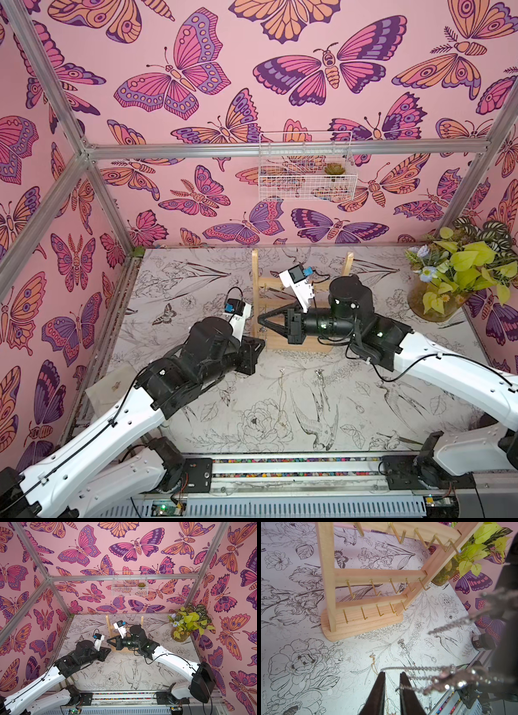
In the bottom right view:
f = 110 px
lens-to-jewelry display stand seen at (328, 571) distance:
13.6 centimeters
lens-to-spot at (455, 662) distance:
42.3 centimeters
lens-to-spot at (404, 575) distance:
21.9 centimeters
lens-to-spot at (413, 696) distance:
6.7 centimeters
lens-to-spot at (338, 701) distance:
24.9 centimeters
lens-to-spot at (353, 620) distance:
31.5 centimeters
